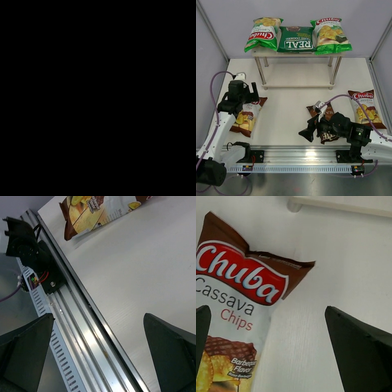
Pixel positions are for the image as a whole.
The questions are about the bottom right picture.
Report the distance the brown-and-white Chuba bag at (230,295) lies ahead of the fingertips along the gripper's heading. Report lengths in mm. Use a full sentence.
Counting only the direction the gripper points, the brown-and-white Chuba bag at (230,295) is ahead of the jaw tips by 65 mm.
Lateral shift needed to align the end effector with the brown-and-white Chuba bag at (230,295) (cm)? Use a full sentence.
Laterally, the brown-and-white Chuba bag at (230,295) lies away from the gripper tips by 4.9 cm to the left.
